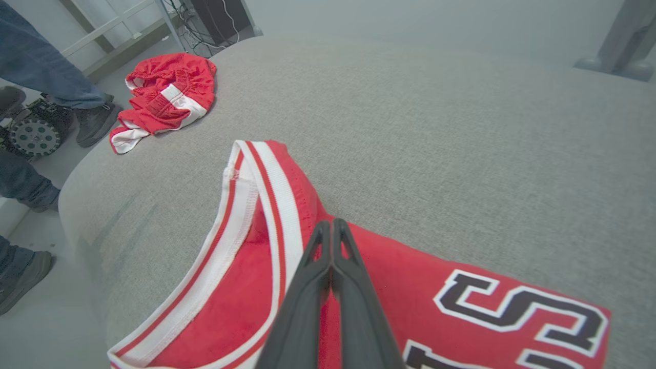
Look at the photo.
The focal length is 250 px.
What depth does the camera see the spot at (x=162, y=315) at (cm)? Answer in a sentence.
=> Measured from the camera, the spot at (x=162, y=315) is 15.5 cm away.
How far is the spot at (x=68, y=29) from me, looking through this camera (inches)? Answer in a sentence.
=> The estimated depth of the spot at (x=68, y=29) from the camera is 58.8 in.
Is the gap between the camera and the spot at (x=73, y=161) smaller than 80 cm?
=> no
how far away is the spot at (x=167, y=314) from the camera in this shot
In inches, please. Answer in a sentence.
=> Seen from the camera, the spot at (x=167, y=314) lies at a depth of 6.1 in.
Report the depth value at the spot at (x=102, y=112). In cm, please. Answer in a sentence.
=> The distance from the camera to the spot at (x=102, y=112) is 123.2 cm.
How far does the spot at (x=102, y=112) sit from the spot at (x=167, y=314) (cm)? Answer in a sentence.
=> The Euclidean distance from the spot at (x=167, y=314) to the spot at (x=102, y=112) measures 155.2 cm.
